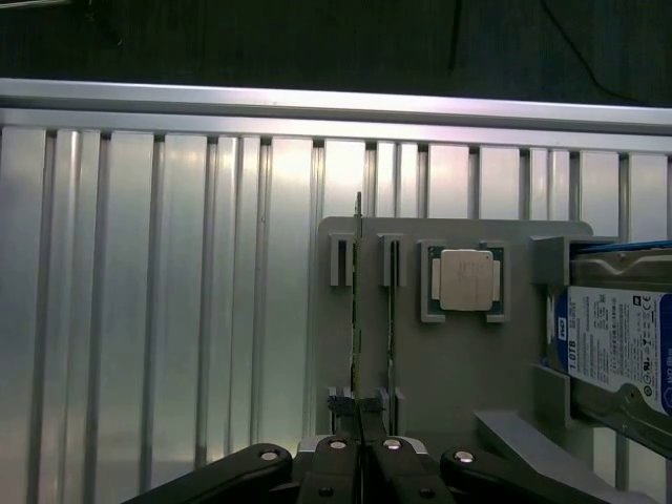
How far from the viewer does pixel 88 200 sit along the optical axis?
30.4 centimetres

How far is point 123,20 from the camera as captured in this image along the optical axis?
1162mm

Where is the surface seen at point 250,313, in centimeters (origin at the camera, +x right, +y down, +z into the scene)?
(-6.3, 4.2, 30.6)

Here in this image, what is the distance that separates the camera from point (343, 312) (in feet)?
0.987

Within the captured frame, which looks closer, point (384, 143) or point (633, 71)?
point (384, 143)

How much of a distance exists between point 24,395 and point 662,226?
0.498 metres

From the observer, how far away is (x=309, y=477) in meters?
0.089

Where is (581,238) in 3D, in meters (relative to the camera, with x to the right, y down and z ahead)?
(0.161, -0.012, 0.268)

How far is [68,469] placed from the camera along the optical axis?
295 mm

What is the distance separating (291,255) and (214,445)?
15.0 cm

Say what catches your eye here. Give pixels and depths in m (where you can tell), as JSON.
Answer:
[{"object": "ram", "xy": [357, 273]}, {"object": "grey fixture", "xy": [462, 368], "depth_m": 0.302}]

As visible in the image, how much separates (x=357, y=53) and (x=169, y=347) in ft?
3.658

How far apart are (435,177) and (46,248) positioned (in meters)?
0.295

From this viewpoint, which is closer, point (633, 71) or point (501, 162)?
point (501, 162)

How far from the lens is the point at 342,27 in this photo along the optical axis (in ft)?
3.902

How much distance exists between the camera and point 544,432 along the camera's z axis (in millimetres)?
303

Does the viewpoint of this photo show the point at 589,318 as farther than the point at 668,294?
Yes

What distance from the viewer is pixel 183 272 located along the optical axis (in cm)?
30.5
